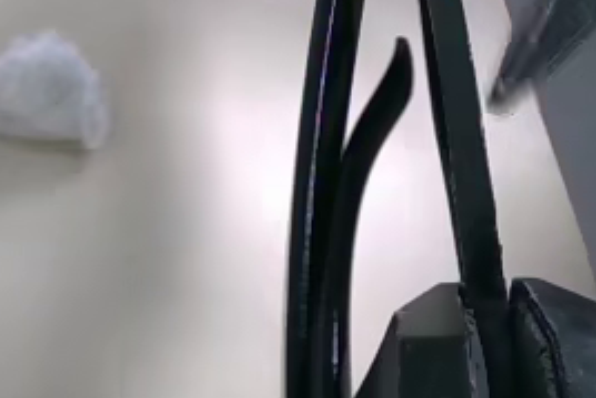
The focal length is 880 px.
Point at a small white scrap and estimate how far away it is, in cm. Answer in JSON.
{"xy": [38, 96], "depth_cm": 22.5}
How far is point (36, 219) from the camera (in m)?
0.208
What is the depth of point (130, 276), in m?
0.209
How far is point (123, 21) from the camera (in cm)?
25.7
